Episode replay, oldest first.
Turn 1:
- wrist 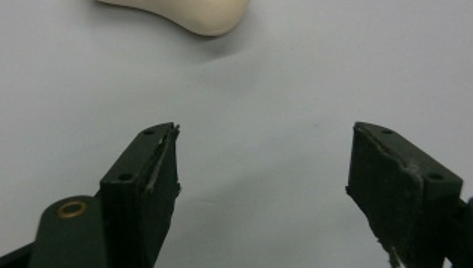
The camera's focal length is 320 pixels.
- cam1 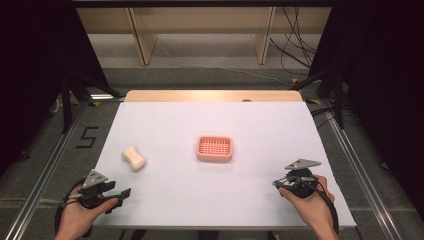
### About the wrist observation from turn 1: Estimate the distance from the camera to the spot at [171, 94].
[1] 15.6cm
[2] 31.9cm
1

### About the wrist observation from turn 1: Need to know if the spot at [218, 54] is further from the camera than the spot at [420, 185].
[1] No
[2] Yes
2

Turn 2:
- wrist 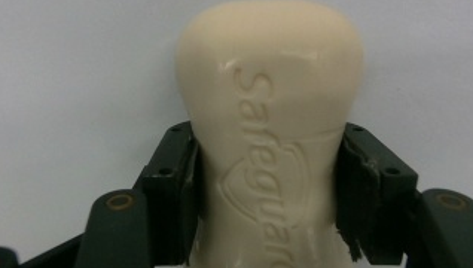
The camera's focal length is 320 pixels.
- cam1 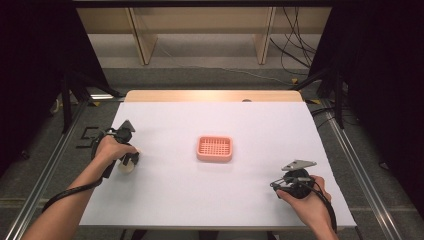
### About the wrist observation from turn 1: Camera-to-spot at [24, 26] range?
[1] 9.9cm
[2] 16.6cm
2

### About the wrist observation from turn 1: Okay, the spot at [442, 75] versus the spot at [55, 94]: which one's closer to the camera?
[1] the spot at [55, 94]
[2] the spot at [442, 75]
1

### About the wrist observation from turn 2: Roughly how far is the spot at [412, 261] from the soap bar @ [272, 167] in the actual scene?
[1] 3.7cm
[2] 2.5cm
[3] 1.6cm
1

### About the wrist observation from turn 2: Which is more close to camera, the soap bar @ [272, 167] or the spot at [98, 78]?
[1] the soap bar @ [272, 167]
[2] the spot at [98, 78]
1

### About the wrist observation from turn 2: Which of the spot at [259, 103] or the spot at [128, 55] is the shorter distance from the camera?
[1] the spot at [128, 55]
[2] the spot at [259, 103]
2

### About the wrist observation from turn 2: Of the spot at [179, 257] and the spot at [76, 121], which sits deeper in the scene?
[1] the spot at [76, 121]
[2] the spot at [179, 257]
1

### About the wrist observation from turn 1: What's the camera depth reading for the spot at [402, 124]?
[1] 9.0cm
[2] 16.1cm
2

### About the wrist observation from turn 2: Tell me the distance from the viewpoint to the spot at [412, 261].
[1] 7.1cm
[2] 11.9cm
1

